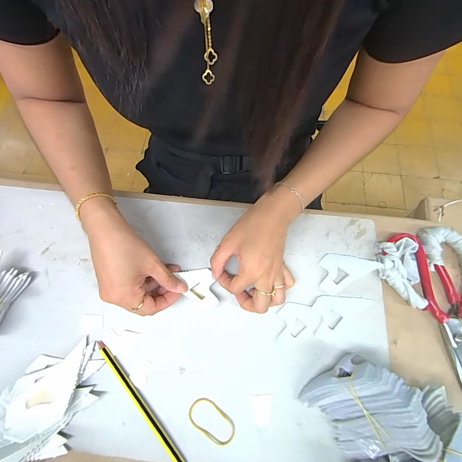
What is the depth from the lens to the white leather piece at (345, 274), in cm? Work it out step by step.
Opposite edges: (325, 292), (376, 261)
True span parallel to the image plane ≈ 8.1 cm
Span in pixels = √((376 - 325)² + (292 - 261)²) = 60 px
Focal length ≈ 240 px
Distance = focal length × true span / span in pixels = 240 × 8.1 / 60 = 32.4 cm
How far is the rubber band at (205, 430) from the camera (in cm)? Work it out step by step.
Opposite edges: (192, 403), (231, 440)
True span parallel to the image plane ≈ 5.9 cm
Span in pixels = √((231 - 192)² + (440 - 403)²) = 54 px
Distance = focal length × true span / span in pixels = 240 × 5.9 / 54 = 26.2 cm
